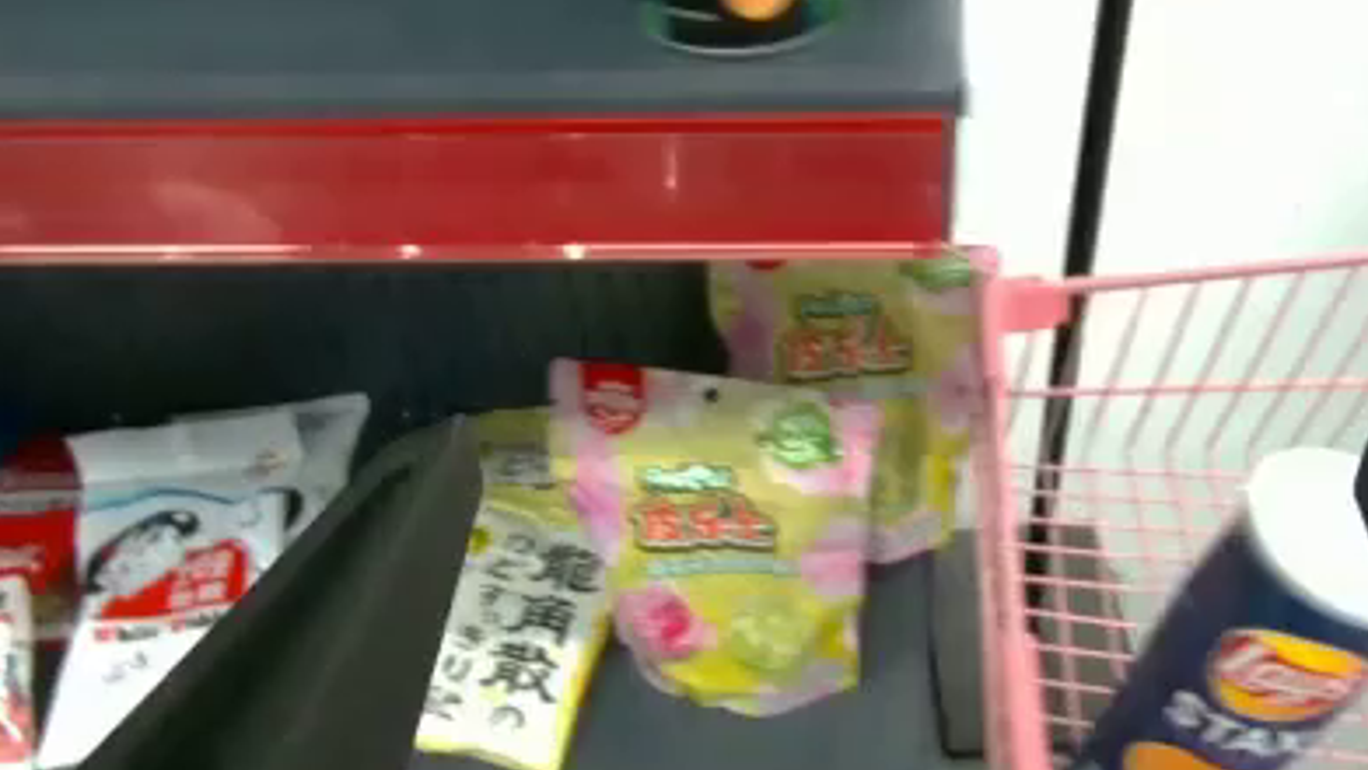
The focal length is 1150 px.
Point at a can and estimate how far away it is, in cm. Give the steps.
Location: (1275, 635)
Opposite edges: (1178, 596), (1342, 702)
Size in the image = sqrt((1342 - 1178)**2 + (702 - 596)**2) = 195 px
True size ~ 6.2 cm
Distance = focal length * true size / size in the image = 1150 * 6.2 / 195 = 36.6 cm
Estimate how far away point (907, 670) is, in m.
0.686
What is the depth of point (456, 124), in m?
0.325
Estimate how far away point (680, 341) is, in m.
0.766
